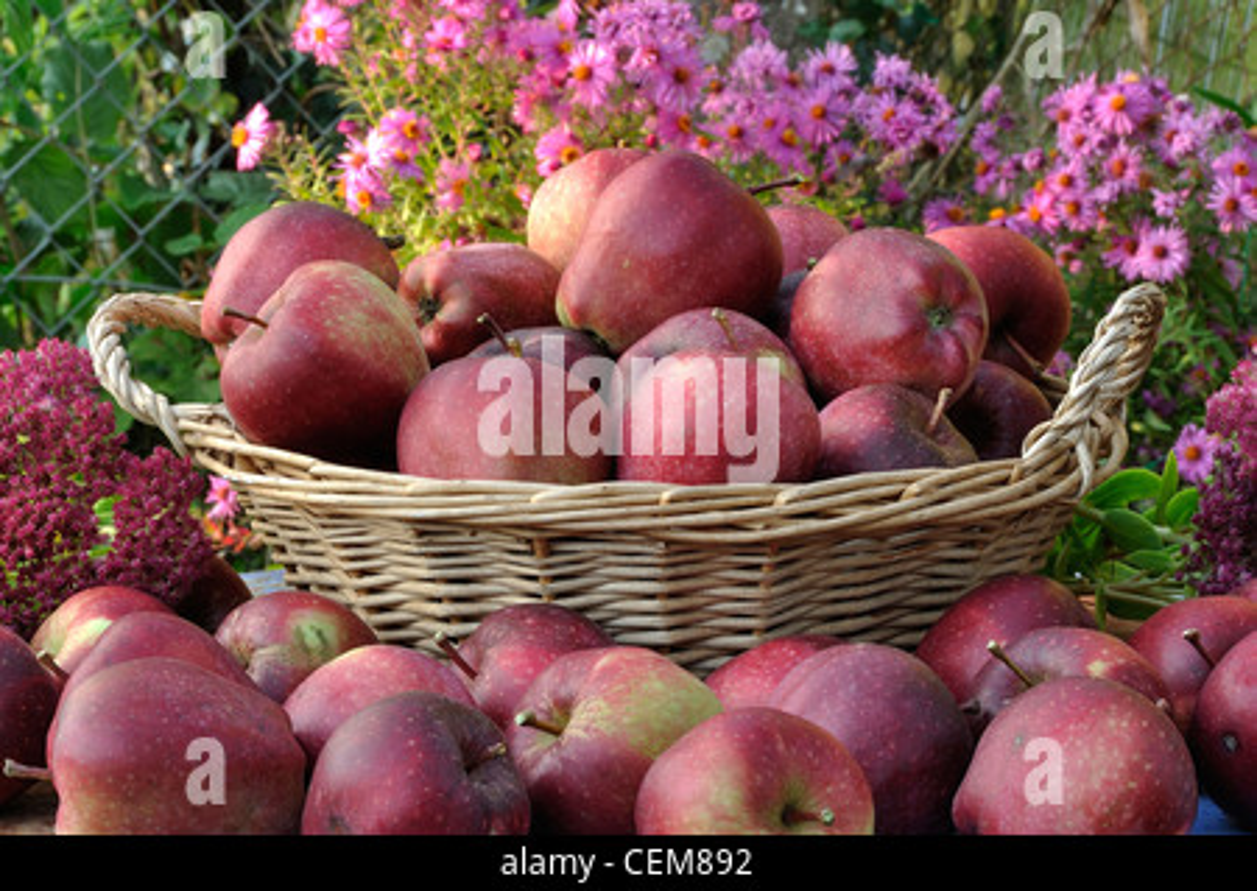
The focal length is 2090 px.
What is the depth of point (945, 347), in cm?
81.6
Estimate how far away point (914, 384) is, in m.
0.820
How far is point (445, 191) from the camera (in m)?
1.070
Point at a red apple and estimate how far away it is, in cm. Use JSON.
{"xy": [1079, 766], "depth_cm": 59.8}
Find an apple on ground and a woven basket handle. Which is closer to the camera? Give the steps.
Apple on ground: pixel (174, 755), depth ~ 59.3 cm
Woven basket handle: pixel (1101, 384), depth ~ 77.9 cm
Comparison: 59.3 < 77.9
Answer: apple on ground
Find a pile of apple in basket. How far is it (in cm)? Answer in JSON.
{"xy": [638, 333], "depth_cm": 85.7}
